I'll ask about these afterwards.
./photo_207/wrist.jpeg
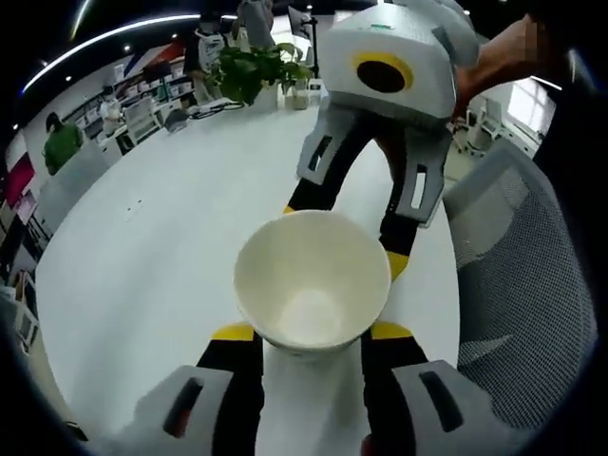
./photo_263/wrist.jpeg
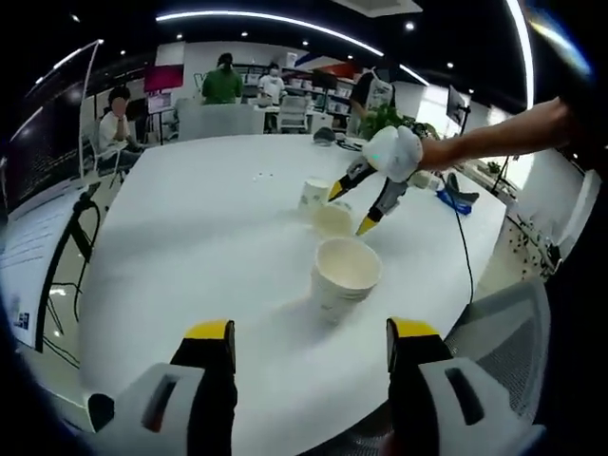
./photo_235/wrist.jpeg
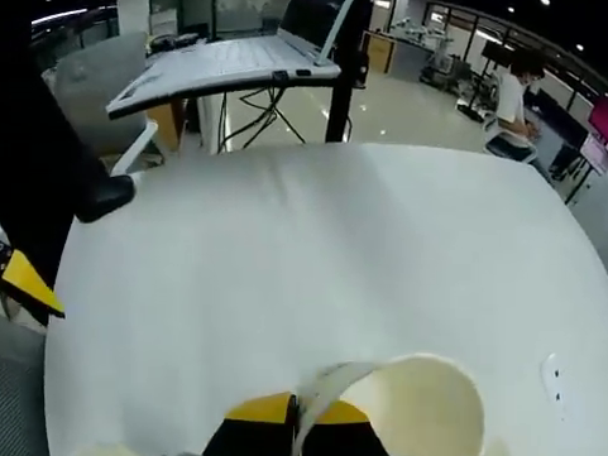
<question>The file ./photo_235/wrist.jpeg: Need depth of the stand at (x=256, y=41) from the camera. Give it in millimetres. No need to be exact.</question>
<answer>Roughly 392 millimeters from the viewpoint.</answer>
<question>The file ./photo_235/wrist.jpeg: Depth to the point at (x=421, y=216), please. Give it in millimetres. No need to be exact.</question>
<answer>Its depth is about 350 millimeters.</answer>
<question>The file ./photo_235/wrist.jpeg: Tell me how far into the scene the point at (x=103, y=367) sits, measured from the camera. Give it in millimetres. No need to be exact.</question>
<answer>169 millimeters from the camera.</answer>
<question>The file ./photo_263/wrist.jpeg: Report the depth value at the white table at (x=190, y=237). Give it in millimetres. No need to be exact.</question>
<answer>The camera is 345 millimeters from the white table at (x=190, y=237).</answer>
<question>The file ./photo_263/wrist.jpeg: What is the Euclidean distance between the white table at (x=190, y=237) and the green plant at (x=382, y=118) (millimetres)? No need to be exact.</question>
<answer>approx 810 millimeters</answer>
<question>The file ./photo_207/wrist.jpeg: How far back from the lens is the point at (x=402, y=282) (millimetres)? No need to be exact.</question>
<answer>I'd say 213 millimeters.</answer>
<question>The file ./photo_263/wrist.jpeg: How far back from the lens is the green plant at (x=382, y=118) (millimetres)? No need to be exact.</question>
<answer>713 millimeters from the camera.</answer>
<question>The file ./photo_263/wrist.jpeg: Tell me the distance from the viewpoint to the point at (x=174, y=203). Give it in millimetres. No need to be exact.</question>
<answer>I'd say 424 millimeters.</answer>
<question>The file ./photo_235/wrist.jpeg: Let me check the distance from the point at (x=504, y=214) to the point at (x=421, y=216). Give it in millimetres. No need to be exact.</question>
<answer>About 227 millimeters apart.</answer>
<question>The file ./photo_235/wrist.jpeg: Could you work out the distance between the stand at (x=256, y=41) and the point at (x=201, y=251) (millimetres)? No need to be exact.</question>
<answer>Close to 388 millimeters.</answer>
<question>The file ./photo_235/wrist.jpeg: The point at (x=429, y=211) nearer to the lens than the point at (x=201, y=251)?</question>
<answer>No.</answer>
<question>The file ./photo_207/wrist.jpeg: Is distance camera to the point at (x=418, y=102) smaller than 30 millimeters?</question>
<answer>No.</answer>
